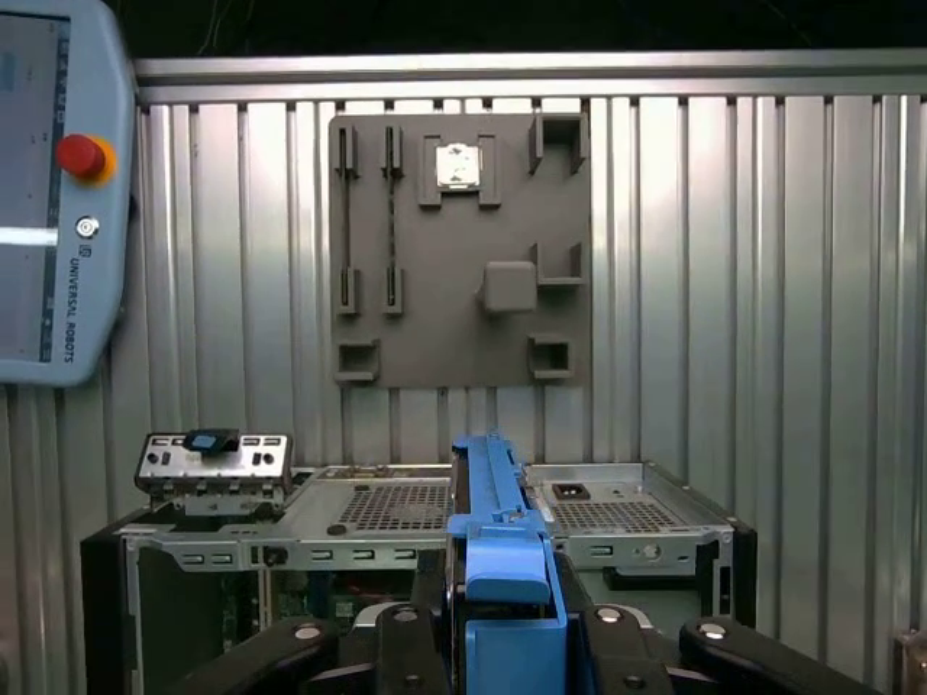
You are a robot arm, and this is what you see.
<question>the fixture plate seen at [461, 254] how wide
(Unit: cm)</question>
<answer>20.1</answer>
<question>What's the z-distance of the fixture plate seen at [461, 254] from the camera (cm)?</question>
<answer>45.9</answer>
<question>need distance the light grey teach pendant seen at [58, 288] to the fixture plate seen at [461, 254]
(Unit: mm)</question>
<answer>309</answer>
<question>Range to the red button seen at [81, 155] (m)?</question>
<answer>0.409</answer>
